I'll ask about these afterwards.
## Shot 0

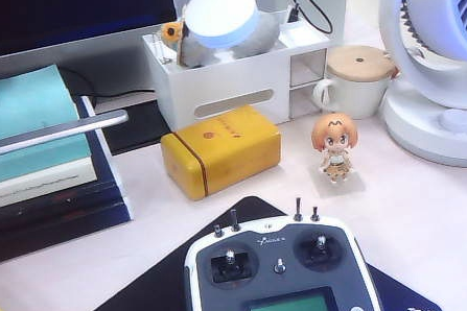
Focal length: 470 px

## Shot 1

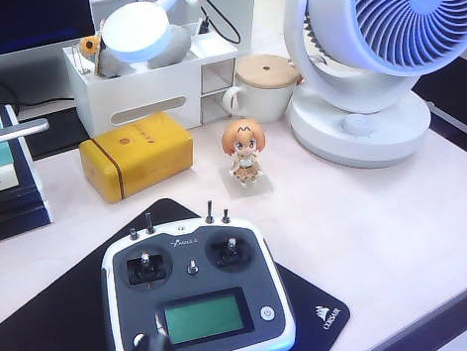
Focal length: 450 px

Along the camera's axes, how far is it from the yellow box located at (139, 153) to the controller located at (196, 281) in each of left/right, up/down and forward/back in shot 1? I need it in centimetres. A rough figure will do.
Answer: 8 centimeters right, 13 centimeters down and 15 centimeters back
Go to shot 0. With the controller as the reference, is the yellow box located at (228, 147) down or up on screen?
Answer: up
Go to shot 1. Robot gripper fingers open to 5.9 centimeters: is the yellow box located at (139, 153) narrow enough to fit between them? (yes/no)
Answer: no
